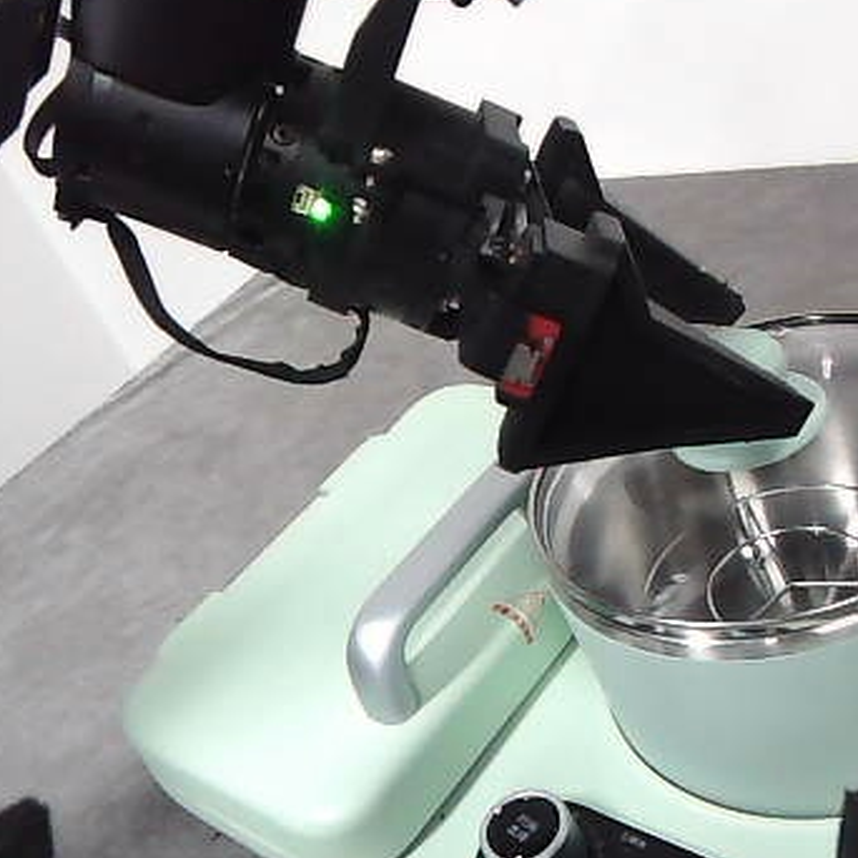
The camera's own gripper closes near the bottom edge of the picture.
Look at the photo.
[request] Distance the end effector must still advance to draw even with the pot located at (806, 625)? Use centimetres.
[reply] The pot located at (806, 625) is 18.1 cm ahead.
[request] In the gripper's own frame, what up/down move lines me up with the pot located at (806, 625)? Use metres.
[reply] Shift 0.058 m down.
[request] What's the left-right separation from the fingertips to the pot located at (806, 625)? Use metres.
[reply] About 0.100 m right.
